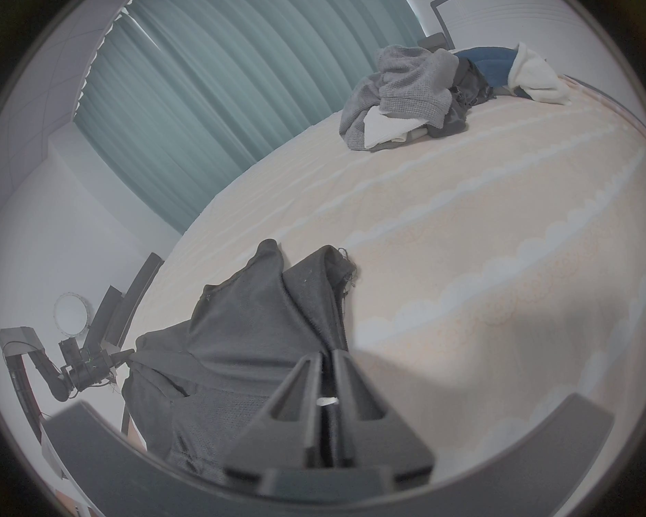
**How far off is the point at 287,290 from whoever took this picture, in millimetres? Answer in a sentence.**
From the lens, the point at 287,290 is about 129 millimetres away.

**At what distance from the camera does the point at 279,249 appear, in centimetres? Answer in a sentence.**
The distance between the lens and the point at 279,249 is 19.5 centimetres.

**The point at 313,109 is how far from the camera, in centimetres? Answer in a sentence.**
The point at 313,109 is at a depth of 112.4 centimetres.

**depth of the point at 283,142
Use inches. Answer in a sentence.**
The camera is separated from the point at 283,142 by 52.0 inches.

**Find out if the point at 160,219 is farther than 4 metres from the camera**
No.

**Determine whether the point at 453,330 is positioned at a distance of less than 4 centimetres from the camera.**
No.

